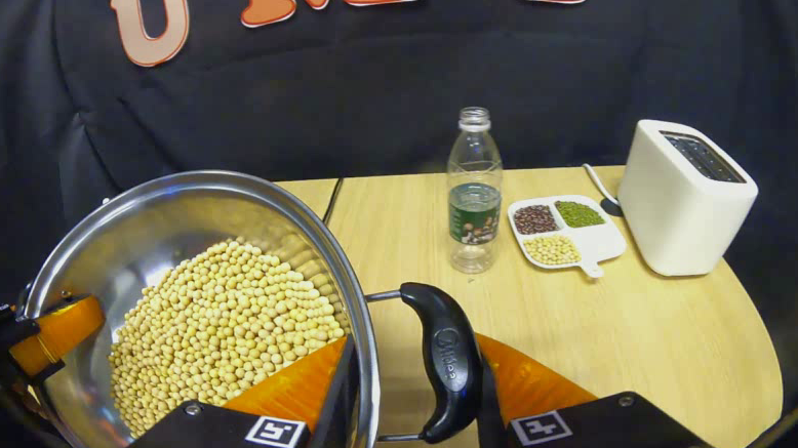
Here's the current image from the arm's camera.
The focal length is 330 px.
Listing them right to left as the camera sees them, which should I name first, the bottle at (476, 157) or the white toaster? Answer: the white toaster
Suppose the robot is aiming for the bottle at (476, 157) but is positioned above the white toaster by mistake. To fix this, should it move right or left? Answer: left
